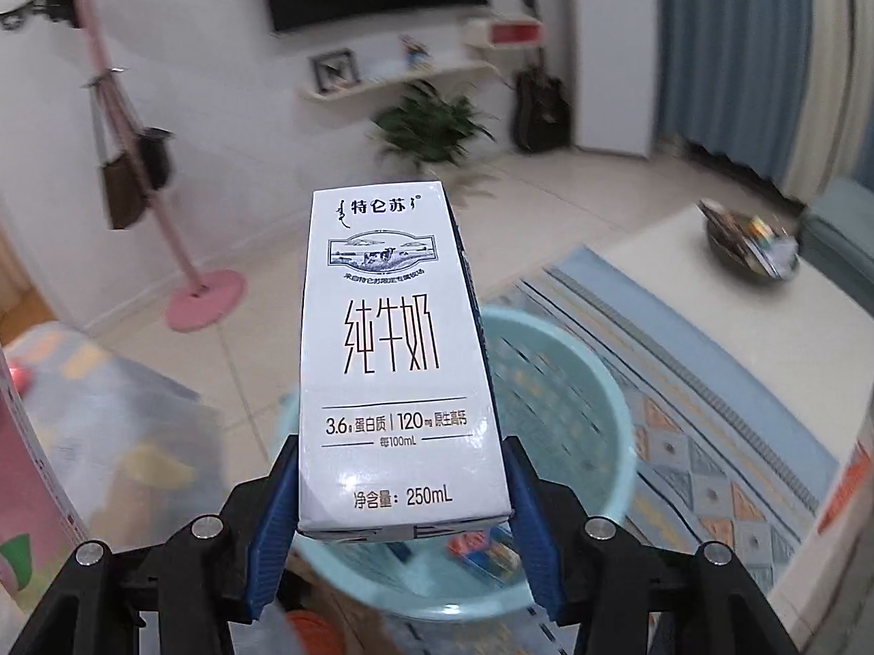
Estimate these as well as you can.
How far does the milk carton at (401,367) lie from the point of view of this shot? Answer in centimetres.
11.9 cm.
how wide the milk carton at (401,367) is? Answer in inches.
2.1 in.
